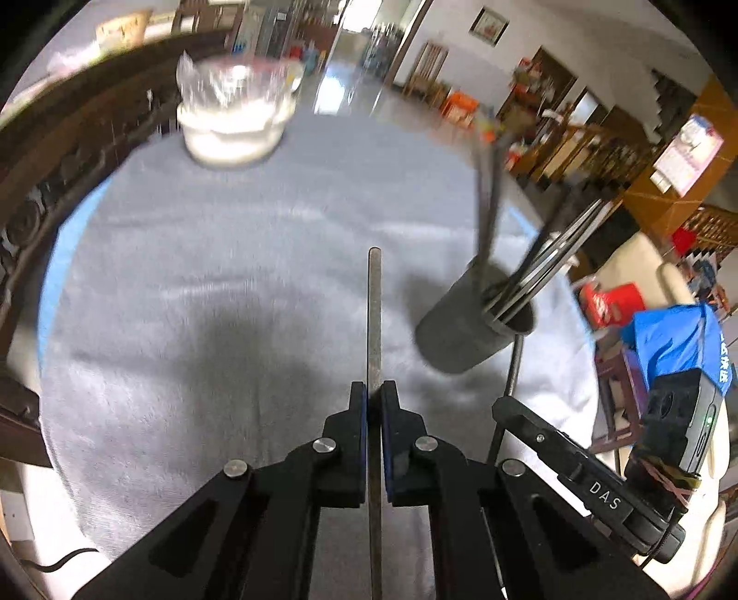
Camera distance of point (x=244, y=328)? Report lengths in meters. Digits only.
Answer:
0.24
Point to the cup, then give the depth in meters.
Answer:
(x=466, y=328), 0.24 meters
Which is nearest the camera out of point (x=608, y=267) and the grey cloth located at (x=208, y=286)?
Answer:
grey cloth located at (x=208, y=286)
